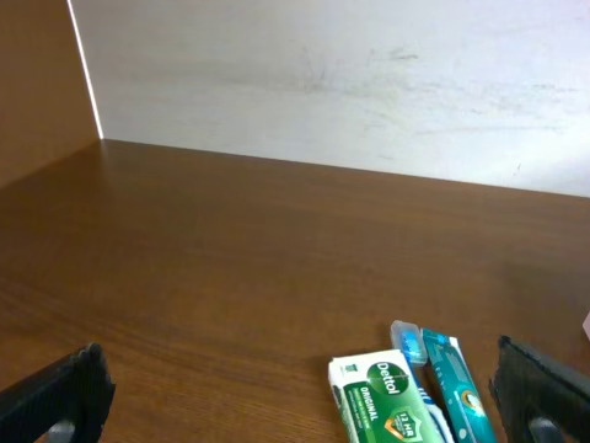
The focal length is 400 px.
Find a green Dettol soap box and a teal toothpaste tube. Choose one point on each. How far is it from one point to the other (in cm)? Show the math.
Green Dettol soap box: at (385, 416), depth ≈ 24.0 cm
Teal toothpaste tube: at (470, 422), depth ≈ 24.9 cm
Offset in the image plane ≈ 5.6 cm
Depth offset = 24.9 - 24.0 = 0.9 cm
Straight-line distance = sqrt(offset in the image plane^2 + depth offset^2) = sqrt(5.6^2 + 0.9^2) = 5.7 cm
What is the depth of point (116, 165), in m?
0.650
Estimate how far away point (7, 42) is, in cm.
55.1
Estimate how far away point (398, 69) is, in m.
0.553
